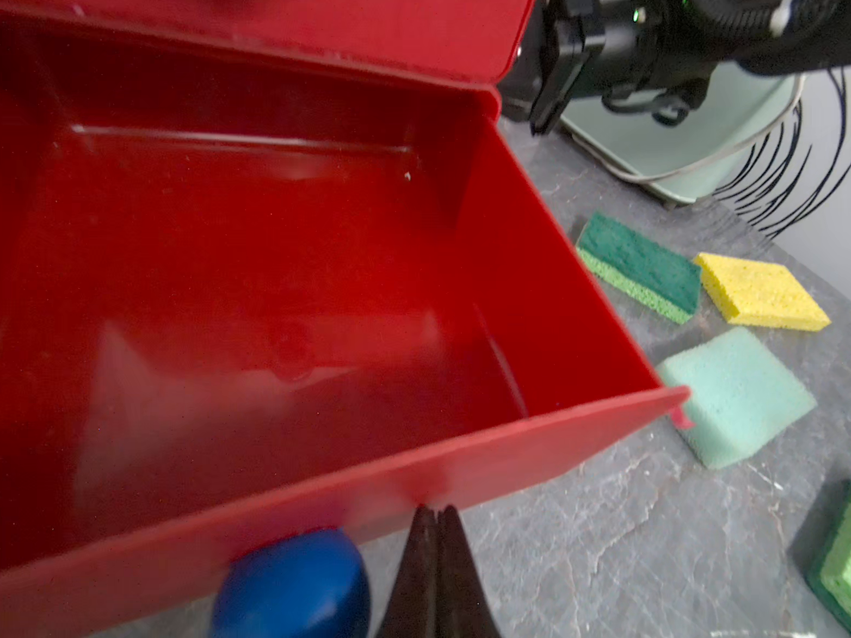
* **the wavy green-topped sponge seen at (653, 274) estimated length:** 12 cm.
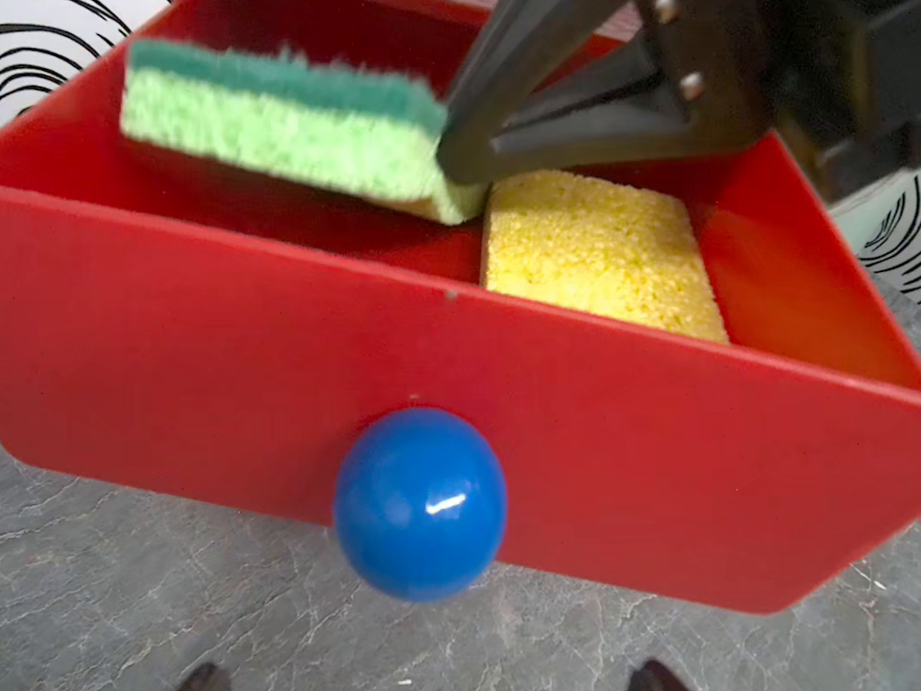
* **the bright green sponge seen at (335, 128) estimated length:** 7 cm.
